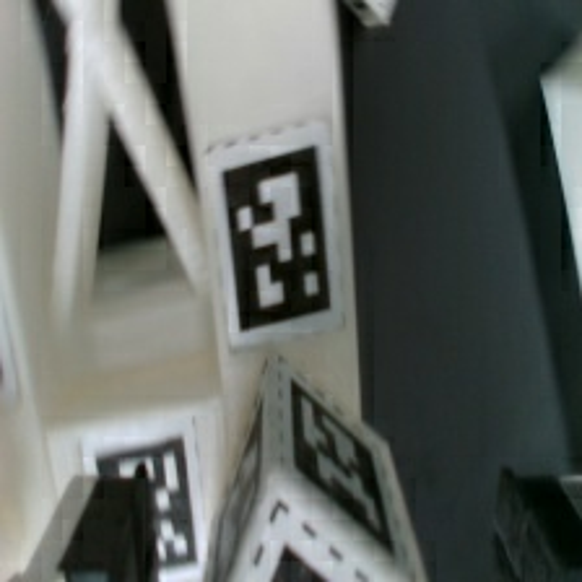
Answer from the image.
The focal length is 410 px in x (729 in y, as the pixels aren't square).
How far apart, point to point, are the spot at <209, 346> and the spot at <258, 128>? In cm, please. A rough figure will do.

3

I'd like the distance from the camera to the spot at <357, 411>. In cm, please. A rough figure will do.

9

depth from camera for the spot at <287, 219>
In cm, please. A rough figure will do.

8

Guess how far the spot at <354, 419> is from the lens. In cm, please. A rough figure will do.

9

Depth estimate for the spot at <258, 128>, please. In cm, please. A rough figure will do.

8

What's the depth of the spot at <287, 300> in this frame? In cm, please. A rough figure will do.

9

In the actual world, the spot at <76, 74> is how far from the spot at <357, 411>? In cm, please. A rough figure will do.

7

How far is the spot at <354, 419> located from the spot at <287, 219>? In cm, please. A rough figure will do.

3

